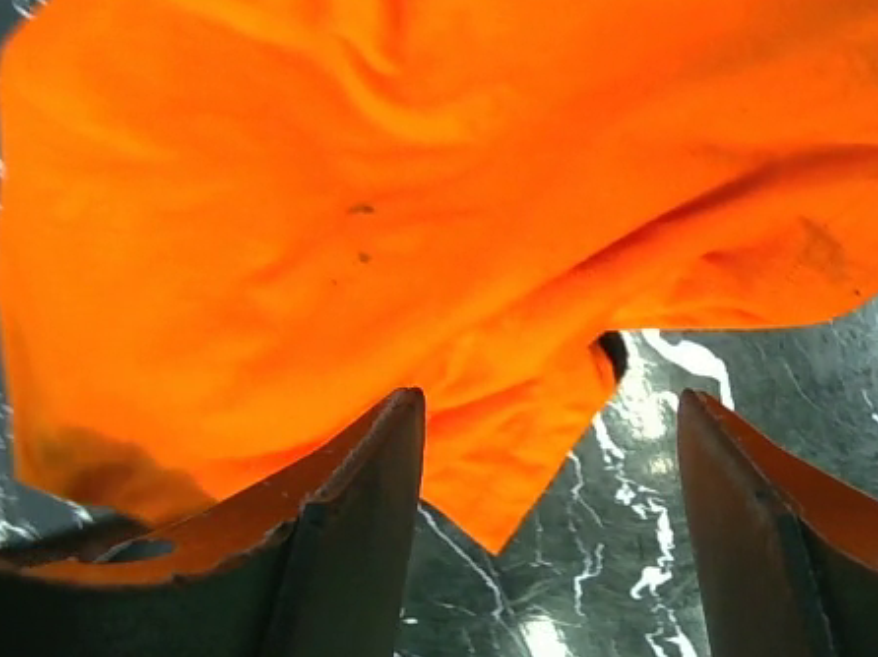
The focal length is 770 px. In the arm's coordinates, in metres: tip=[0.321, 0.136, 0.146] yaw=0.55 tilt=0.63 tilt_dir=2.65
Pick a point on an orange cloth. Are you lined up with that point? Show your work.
Orange cloth: pixel (359, 152)
Where the gripper would land, going straight down: (675, 254)
Gap right in the image ≈ -0.118 m
Gap up in the image ≈ 0.030 m
Image right, in the arm's axes = (cos(yaw), sin(yaw)) = (cos(0.55), sin(0.55)) = (0.853, 0.523)
Image up, in the arm's axes = (-sin(yaw), cos(yaw)) = (-0.523, 0.853)
Move = gap right × image right + gap up × image up = -0.118 × (0.853, 0.523) + 0.030 × (-0.523, 0.853) = (-0.116, -0.036) m
Target = tip + move = (0.321, 0.136) + (-0.116, -0.036) = (0.205, 0.100) m
Length of the move = √((-0.116)² + (-0.036)²) = 0.121 m
Lined up (within 0.02 m)? 0.121 ≥ 0.02, so no
